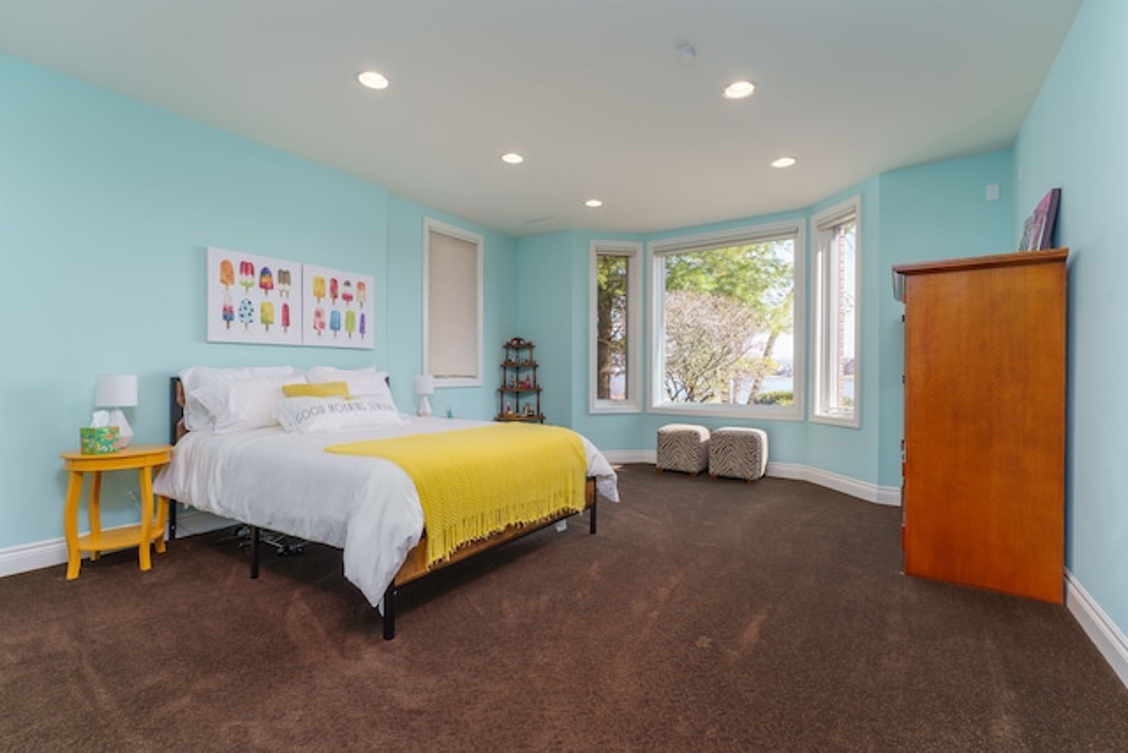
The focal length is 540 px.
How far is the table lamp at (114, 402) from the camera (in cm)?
281.2
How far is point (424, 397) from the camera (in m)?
4.676
